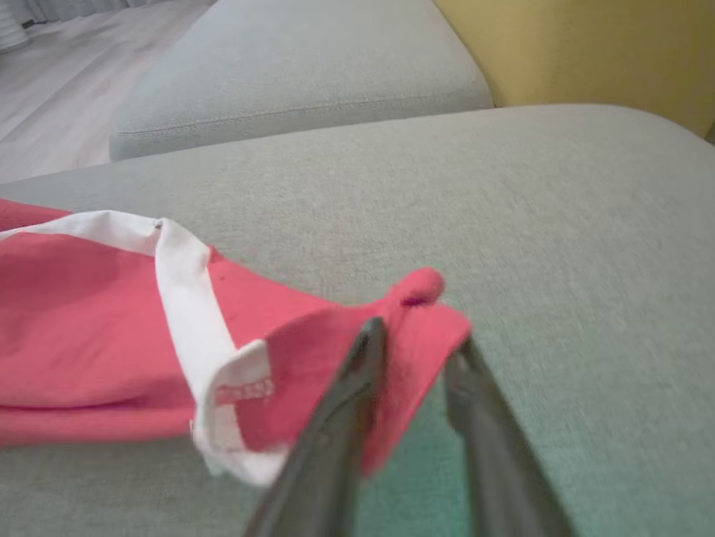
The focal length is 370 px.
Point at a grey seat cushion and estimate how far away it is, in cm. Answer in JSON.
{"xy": [283, 66], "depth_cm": 50.8}
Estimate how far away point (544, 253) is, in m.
0.219
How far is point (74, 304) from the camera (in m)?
0.165
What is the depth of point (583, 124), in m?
0.343
